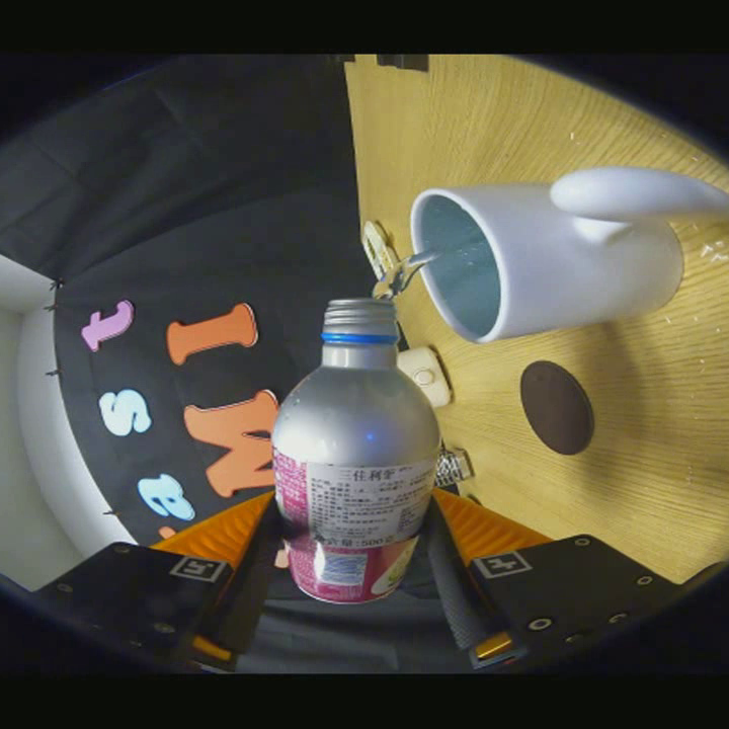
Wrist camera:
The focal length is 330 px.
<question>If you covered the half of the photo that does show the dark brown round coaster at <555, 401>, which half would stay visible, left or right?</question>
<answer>Left.</answer>
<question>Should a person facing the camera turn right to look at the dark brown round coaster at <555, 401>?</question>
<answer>No.</answer>
